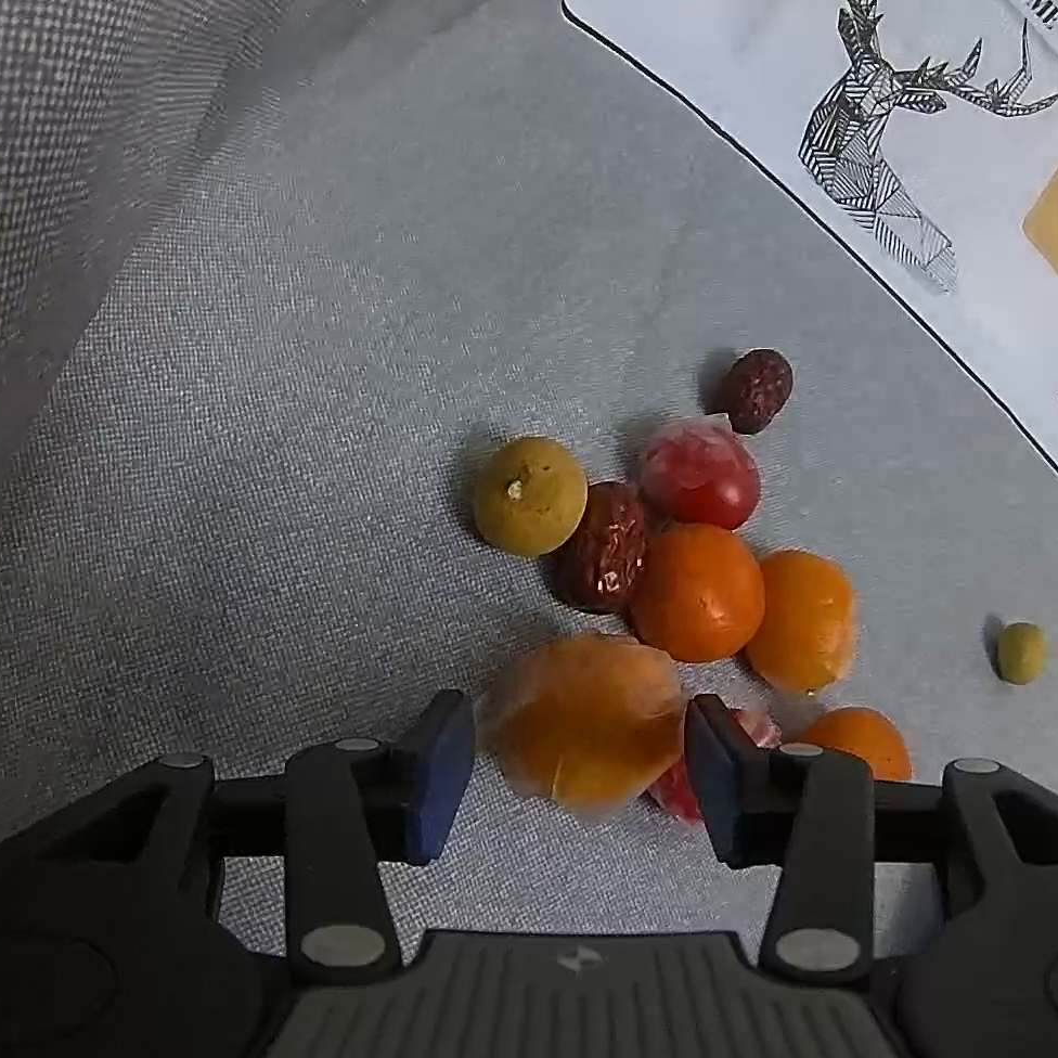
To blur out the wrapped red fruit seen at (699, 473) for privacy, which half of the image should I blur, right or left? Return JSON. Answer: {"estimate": "right"}
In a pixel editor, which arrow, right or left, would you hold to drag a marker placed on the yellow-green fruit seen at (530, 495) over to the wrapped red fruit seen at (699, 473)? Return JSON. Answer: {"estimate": "right"}
